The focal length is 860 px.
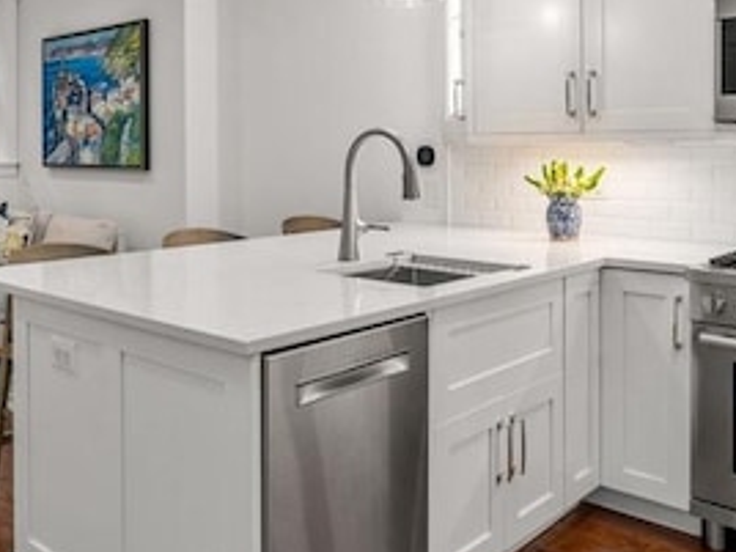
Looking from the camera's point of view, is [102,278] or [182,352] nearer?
[182,352]

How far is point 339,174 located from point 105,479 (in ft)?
9.40

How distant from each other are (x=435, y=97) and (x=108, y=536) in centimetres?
277

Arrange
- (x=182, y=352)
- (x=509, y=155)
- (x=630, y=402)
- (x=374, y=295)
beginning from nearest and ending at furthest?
(x=182, y=352) < (x=374, y=295) < (x=630, y=402) < (x=509, y=155)

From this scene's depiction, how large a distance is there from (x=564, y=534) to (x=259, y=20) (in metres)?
3.28

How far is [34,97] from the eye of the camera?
6260 mm

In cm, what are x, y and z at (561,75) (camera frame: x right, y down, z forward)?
(75, -80, 351)

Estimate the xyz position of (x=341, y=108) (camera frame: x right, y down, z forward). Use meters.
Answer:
(-0.15, -0.92, 4.67)

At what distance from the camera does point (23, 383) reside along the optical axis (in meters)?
2.36

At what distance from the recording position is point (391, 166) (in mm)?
4518

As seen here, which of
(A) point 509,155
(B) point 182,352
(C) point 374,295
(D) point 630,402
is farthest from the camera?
(A) point 509,155

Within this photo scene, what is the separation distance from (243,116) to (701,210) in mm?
2723

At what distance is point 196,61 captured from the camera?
5.12m

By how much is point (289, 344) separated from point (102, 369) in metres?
0.56

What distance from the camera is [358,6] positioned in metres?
4.53

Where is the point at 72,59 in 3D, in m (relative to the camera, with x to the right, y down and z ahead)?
(-2.12, -1.55, 5.84)

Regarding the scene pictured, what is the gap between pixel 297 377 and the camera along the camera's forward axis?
6.21ft

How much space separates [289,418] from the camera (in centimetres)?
189

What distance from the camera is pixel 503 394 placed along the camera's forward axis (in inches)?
105

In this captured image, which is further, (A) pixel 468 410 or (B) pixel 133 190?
(B) pixel 133 190

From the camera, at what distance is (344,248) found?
2853mm

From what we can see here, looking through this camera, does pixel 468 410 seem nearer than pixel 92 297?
No

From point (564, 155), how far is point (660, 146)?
41 cm
